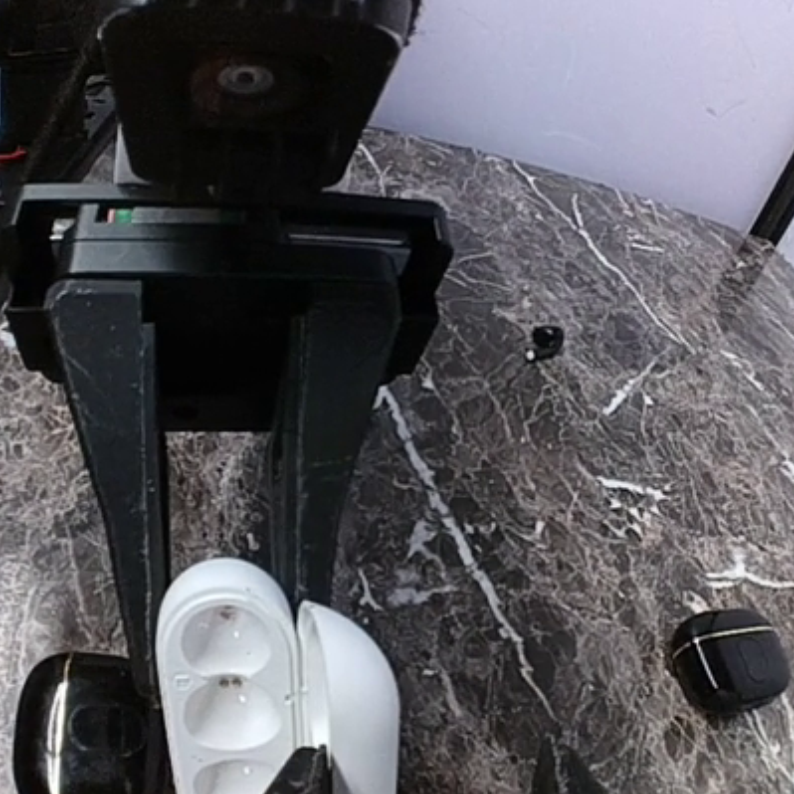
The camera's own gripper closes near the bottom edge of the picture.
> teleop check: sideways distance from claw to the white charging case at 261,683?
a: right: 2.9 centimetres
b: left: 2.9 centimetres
b
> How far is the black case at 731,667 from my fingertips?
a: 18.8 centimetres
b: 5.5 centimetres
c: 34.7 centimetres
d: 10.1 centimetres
a
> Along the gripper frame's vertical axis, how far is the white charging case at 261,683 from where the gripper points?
Up: 0.3 centimetres
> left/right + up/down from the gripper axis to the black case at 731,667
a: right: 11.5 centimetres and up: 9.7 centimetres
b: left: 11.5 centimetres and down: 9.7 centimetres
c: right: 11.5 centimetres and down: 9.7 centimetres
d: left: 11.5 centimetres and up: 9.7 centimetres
c
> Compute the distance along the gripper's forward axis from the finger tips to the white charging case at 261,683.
1.6 centimetres
